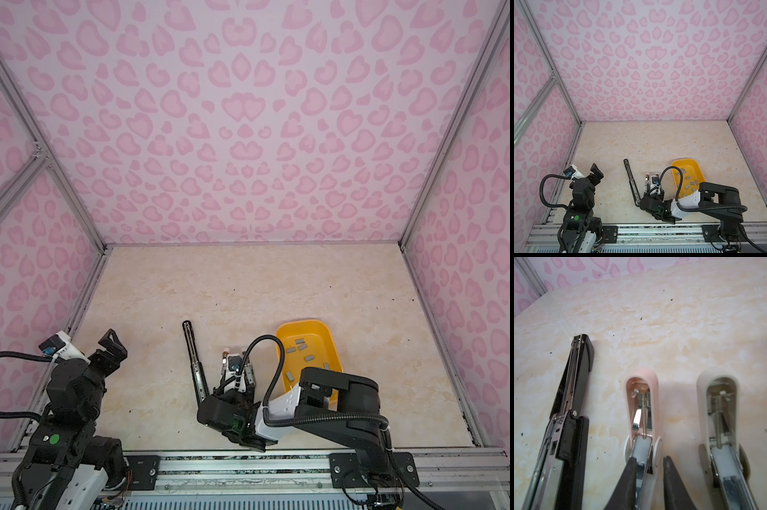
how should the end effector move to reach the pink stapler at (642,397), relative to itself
left by 0.1 inches / up by 1.4 inches / forward by 0.9 inches
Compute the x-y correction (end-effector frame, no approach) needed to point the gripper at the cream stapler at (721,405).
right by 1.8 inches / up by 1.4 inches
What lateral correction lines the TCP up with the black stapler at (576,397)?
left by 3.3 inches
